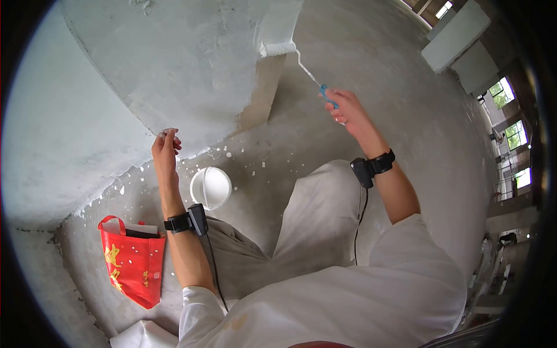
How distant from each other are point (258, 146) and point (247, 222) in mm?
397

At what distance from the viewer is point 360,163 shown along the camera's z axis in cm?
35.5

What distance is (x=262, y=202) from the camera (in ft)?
2.863

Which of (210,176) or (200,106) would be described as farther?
(210,176)

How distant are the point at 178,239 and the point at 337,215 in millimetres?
378

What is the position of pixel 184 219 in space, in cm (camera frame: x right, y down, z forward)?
(-19.3, 11.7, 34.3)

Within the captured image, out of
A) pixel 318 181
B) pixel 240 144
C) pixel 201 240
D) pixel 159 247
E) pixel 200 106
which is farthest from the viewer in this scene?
pixel 240 144

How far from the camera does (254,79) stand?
0.548m

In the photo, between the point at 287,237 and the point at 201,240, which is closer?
the point at 201,240

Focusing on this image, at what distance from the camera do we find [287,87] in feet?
3.335

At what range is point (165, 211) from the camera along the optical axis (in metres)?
0.324

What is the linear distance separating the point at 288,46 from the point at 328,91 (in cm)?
19.7

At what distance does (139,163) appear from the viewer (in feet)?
2.455

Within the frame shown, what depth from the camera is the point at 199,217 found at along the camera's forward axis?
353 mm

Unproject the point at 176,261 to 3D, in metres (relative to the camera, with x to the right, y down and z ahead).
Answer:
(-0.212, 0.211, 0.310)

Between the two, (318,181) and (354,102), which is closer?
(354,102)

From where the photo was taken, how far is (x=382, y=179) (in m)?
0.332

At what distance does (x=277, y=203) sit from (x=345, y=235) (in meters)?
0.490

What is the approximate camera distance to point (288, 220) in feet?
1.677

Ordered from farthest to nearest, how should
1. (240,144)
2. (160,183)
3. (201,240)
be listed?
(240,144) > (201,240) > (160,183)

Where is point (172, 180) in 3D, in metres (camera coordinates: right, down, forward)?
(-0.221, 0.032, 0.347)

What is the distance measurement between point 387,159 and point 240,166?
0.703 meters

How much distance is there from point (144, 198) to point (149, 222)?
5.11 inches
